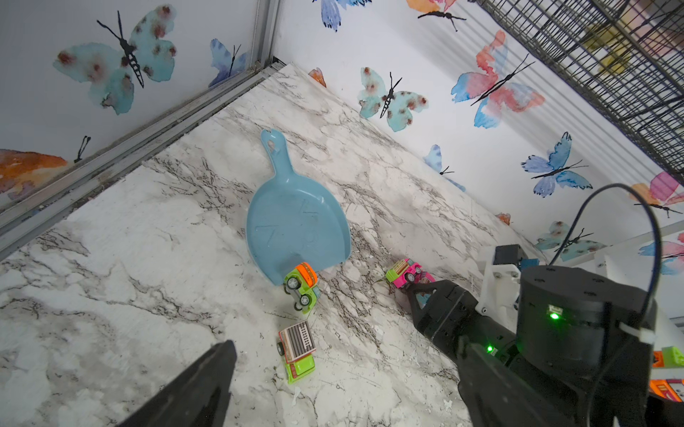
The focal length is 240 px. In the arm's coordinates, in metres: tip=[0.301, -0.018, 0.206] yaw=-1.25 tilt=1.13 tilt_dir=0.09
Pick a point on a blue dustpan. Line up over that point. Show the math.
Blue dustpan: at (298, 227)
Going straight down, the gripper lands at: (258, 378)
Offset right in the picture ≈ 0.018 m
Offset up in the picture ≈ 0.167 m
Picture right, in the arm's axes = (cos(yaw), sin(yaw)) = (cos(-1.25), sin(-1.25)) = (0.315, -0.949)
Picture up, in the arm's axes = (-sin(yaw), cos(yaw)) = (0.949, 0.315)
Move = offset right × picture right + offset up × picture up = 0.018 × (0.315, -0.949) + 0.167 × (0.949, 0.315) = (0.164, 0.036) m
New position = tip + move = (0.301, -0.018) + (0.164, 0.036) = (0.465, 0.018) m
Length of the move = √(0.164² + 0.036²) = 0.168 m
Already lined up (within 0.02 m)? 0.168 ≥ 0.02, so no
